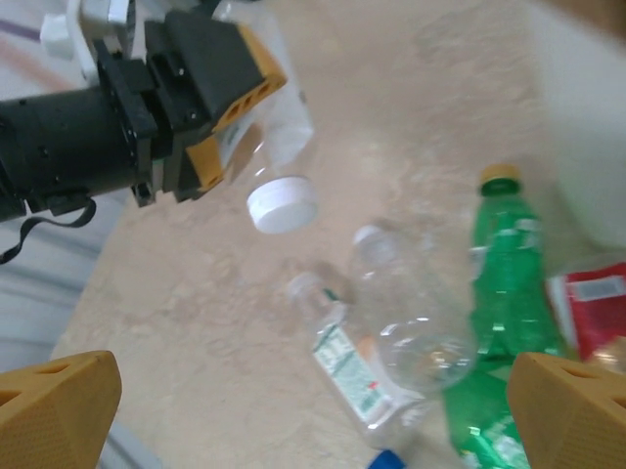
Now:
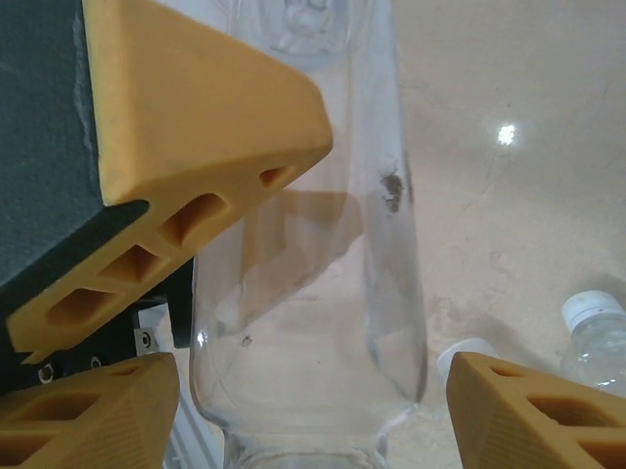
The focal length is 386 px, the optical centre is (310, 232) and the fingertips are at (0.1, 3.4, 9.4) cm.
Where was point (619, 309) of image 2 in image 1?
[381, 232]
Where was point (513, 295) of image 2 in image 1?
[331, 243]
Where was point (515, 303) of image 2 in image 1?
[333, 248]
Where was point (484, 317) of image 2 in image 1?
[317, 262]
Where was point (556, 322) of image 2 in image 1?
[351, 250]
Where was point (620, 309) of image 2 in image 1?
[381, 232]
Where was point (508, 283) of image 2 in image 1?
[328, 236]
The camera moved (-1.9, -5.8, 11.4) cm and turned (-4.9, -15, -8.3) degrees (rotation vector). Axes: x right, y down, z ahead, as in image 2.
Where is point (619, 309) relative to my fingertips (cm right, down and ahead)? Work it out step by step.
In image 1: (381, 232)
Lens distortion: small
Corrected for the turn = (381, 232) rotated by (4.9, 15, 8.3) degrees = (495, 216)
Disparity in x = 495 - 619 = -124 px
Pixels from centre = 495 - 310 = 185 px
Depth = (focal length · move right - pixels from centre · move ahead) / disparity = (386 · (-1.9) - 185 · 11.4) / (-124) = (-733.4 - 2109) / (-124) = -2842.4 / (-124) = 22.9 cm
Right of the camera ≈ 18.5 cm
Down from the camera ≈ 4.6 cm
Offset = (right, down, depth) - fingertips = (18.5, 4.6, 22.9) - (0.1, 3.4, 9.4) = (18.4, 1.2, 13.5) cm
Between the fingers? no
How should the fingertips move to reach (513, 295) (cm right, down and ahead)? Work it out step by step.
In image 1: (331, 243)
Lens distortion: small
Corrected for the turn = (331, 243) rotated by (4.9, 15, 8.3) degrees = (437, 220)
Disparity in x = 437 - 513 = -76 px
Pixels from centre = 437 - 310 = 127 px
Depth = (focal length · move right - pixels from centre · move ahead) / disparity = (386 · (-1.9) - 127 · 11.4) / (-76) = (-733.4 - 1447.8) / (-76) = -2181.2 / (-76) = 28.7 cm
Right of the camera ≈ 15.2 cm
Down from the camera ≈ 4.8 cm
Offset = (right, down, depth) - fingertips = (15.2, 4.8, 28.7) - (0.1, 3.4, 9.4) = (15.1, 1.4, 19.3) cm
Between the fingers? no
